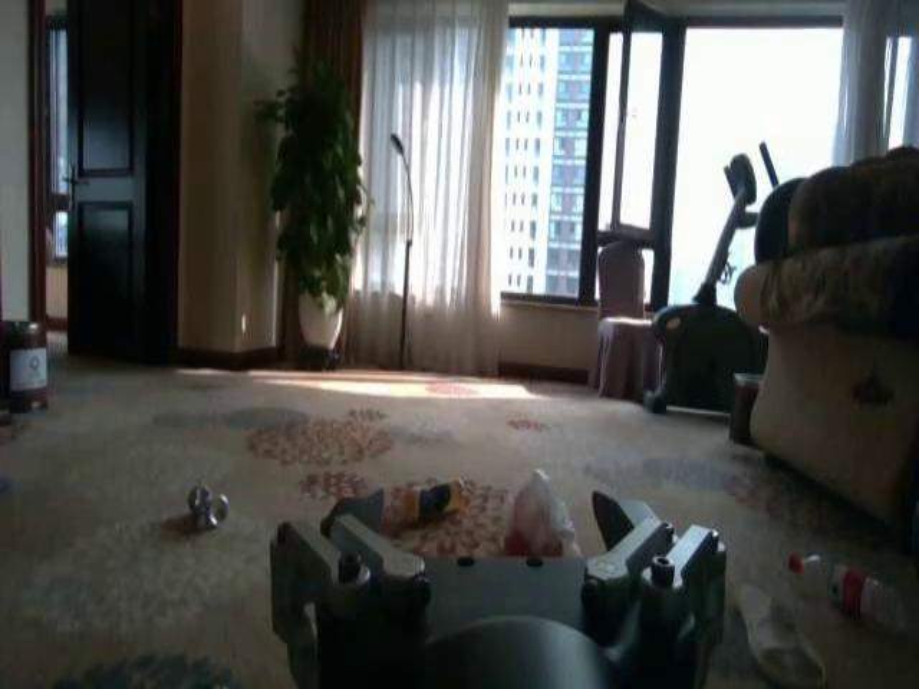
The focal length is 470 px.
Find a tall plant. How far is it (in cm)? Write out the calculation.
Position in the image: (318, 187)
Endpoints: (272, 195), (360, 182)
Span in the image = √((360 − 272)² + (195 − 182)²) = 89 px
Physical span ≈ 62.2 cm
Distance = focal length × physical span / span in the image = 470 × 62.2 / 89 = 328.5 cm
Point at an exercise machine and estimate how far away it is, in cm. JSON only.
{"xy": [710, 345], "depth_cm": 290.9}
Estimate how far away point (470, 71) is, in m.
3.820
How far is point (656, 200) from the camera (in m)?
3.799
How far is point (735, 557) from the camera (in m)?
1.173
